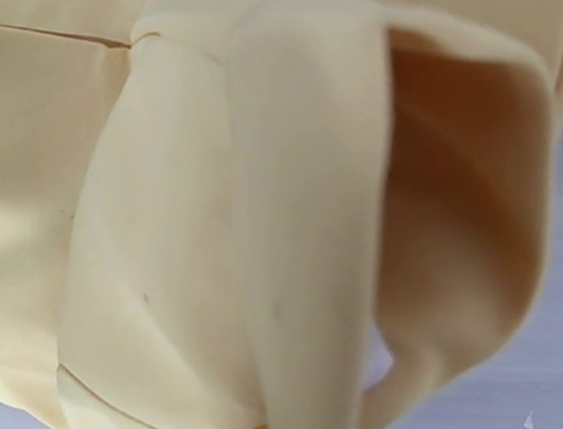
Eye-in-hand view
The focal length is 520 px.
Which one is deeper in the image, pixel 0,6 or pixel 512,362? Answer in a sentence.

Of pixel 512,362 and pixel 0,6, the more remote from the camera is pixel 512,362.

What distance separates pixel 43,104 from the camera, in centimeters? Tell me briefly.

The distance between the lens and pixel 43,104 is 19.7 centimeters.

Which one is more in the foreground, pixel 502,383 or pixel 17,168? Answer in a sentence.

Looking at pixel 502,383 and pixel 17,168, what sits nearer the lens is pixel 17,168.

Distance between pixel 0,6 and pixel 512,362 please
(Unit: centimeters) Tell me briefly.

Straight-line distance, pixel 0,6 to pixel 512,362: 29.4 centimeters.

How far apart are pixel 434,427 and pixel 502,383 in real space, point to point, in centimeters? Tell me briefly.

Pixel 434,427 and pixel 502,383 are 4.1 centimeters apart.

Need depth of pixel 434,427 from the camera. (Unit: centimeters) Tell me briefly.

The camera's distance to pixel 434,427 comes out to 23.9 centimeters.

